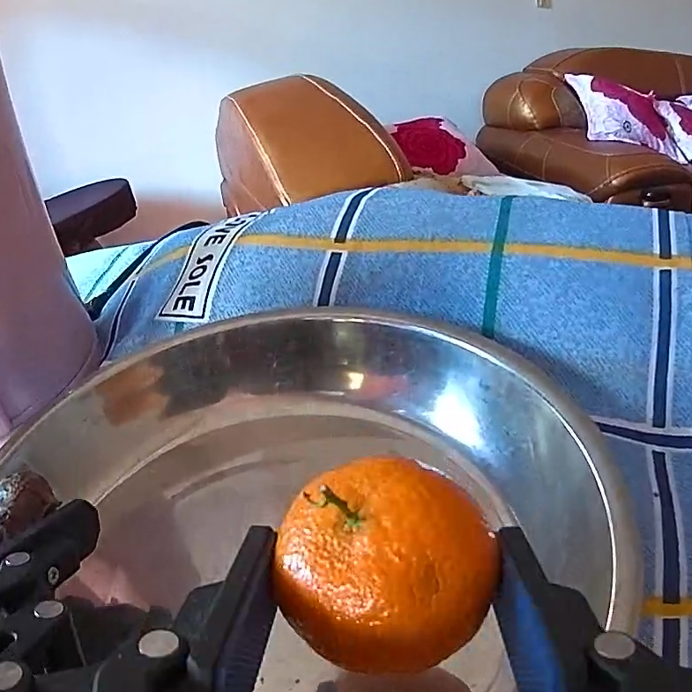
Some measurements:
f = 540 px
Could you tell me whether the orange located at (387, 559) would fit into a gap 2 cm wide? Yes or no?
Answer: no
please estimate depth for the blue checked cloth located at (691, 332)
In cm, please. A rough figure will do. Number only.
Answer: 20
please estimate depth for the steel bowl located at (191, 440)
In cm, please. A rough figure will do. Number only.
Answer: 23
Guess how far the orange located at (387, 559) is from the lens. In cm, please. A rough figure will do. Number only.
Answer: 9
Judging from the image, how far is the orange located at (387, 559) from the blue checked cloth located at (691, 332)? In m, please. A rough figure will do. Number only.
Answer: 0.18
